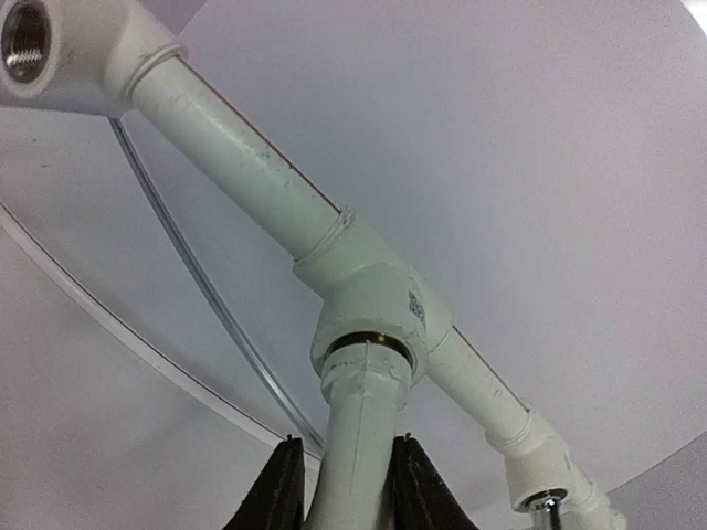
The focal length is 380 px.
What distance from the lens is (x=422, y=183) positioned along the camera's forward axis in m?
0.53

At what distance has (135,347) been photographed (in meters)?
0.45

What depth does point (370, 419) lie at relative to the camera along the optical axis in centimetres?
8.9

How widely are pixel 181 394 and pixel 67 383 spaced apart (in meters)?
0.16

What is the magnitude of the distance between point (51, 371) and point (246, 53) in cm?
58.6

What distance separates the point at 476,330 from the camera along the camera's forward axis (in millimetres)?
528

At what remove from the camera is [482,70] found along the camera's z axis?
46.8 cm

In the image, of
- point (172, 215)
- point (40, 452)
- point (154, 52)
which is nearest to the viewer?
point (154, 52)

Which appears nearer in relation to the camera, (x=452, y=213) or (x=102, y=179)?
(x=452, y=213)

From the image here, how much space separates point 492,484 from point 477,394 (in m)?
0.53

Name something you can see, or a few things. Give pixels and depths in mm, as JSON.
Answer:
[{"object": "white plastic faucet", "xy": [359, 431], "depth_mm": 86}]

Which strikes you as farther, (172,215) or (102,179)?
(172,215)

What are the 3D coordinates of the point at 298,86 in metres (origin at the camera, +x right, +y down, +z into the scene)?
(-0.075, -0.291, 0.569)

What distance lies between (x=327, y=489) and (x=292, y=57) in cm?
63.6

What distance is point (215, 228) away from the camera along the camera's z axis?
65.5 centimetres

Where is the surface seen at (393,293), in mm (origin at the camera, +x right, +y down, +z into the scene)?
(16, 9, 122)

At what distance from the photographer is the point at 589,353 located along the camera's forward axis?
18.48 inches

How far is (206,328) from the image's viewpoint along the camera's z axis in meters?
0.60
